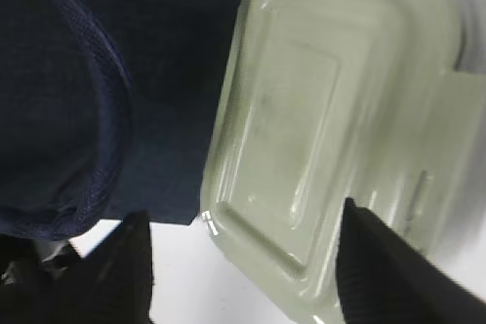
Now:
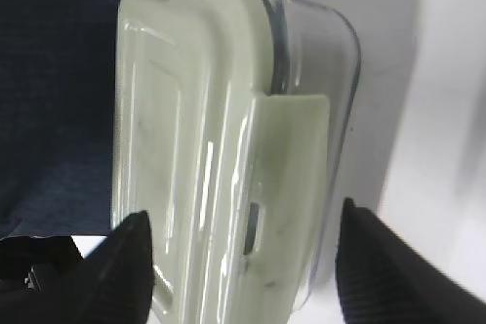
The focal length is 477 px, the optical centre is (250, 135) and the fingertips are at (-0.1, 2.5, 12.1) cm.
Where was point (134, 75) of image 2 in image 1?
[264, 54]
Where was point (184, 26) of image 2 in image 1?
[355, 8]
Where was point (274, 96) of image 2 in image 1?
[459, 72]
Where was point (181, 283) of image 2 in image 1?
[320, 252]
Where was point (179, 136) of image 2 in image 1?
[331, 109]
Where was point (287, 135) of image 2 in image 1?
[459, 108]
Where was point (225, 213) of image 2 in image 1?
[391, 180]
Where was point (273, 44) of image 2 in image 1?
[460, 27]
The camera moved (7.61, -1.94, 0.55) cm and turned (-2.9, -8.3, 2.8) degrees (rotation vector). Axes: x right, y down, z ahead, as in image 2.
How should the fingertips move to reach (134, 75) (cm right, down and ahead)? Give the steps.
Match in image 1: (264, 54)
Lens distortion: small
Without the rotation = (264, 54) rotated by (2.9, 8.3, -2.8) degrees = (330, 25)
Parallax in x = 330 - 134 = 196 px
Pixels from centre = 330 - 250 = 80 px
Depth = (focal length × move right - pixels from centre × move ahead) / parallax = (477 × 7.61 - 80 × 0.55) / 196 = (3629.97 - 44) / 196 = 3585.97 / 196 = 18.3 cm
Right of the camera = (x - centre x) × depth / focal length = (134 - 250) × 18.3 / 477 = -4.5 cm
Down from the camera = (y - centre y) × depth / focal length = (75 - 135) × 18.3 / 477 = -2.3 cm
Offset = (right, down, depth) - fingertips = (-4.5, -2.3, 18.3) - (-0.1, 2.5, 12.1) = (-4.4, -4.8, 6.2) cm
Between the fingers? no
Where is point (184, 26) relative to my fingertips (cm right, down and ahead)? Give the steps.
Match in image 1: (355, 8)
Lens distortion: small
Without the rotation = (355, 8) rotated by (2.9, 8.3, -2.8) degrees = (425, -32)
Parallax in x = 425 - 184 = 241 px
Pixels from centre = 425 - 250 = 175 px
Depth = (focal length × move right - pixels from centre × move ahead) / parallax = (477 × 7.61 - 175 × 0.55) / 241 = (3629.97 - 96.25) / 241 = 3533.72 / 241 = 14.7 cm
Right of the camera = (x - centre x) × depth / focal length = (184 - 250) × 14.7 / 477 = -2.0 cm
Down from the camera = (y - centre y) × depth / focal length = (26 - 135) × 14.7 / 477 = -3.4 cm
Offset = (right, down, depth) - fingertips = (-2.0, -3.4, 14.7) - (-0.1, 2.5, 12.1) = (-1.9, -5.9, 2.6) cm
Between the fingers? no
